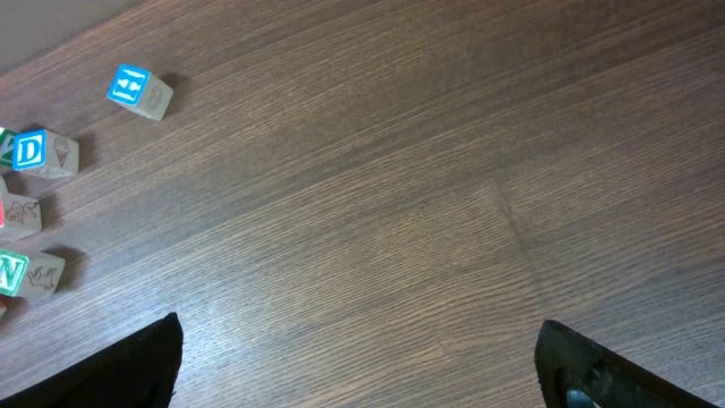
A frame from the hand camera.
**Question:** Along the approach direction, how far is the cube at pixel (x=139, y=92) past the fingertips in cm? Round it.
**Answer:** approximately 22 cm

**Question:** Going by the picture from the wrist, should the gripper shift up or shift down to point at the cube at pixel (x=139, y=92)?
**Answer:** up

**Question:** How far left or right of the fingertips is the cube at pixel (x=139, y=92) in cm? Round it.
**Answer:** left 17 cm

